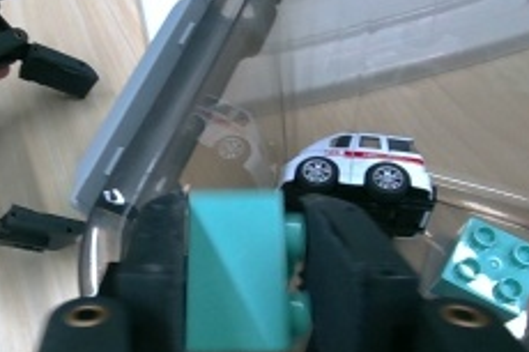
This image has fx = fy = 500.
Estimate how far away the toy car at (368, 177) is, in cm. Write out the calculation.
Real span ≈ 5.7 cm
Endpoints: (296, 157), (436, 196)
Span in the image = √((436 − 296)² + (196 − 157)²) = 145 px
Depth = focal length × real span ÷ span in the image = 500 × 5.7 ÷ 145 = 19.7 cm
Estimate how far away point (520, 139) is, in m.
0.250
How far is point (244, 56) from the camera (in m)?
0.163
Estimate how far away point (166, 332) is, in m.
0.074
